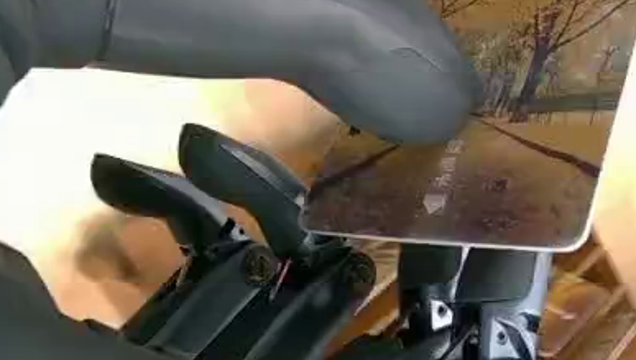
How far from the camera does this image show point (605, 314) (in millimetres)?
357

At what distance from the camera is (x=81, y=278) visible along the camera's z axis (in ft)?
1.052

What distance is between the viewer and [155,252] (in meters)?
0.330

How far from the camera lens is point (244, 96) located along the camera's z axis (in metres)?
0.356

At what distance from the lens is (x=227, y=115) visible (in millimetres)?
352

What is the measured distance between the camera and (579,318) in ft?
1.075

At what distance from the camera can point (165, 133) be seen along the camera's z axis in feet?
1.088

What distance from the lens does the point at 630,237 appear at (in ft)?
2.007

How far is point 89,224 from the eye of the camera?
1.044 feet

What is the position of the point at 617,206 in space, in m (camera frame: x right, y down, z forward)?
(0.263, 0.022, 0.593)
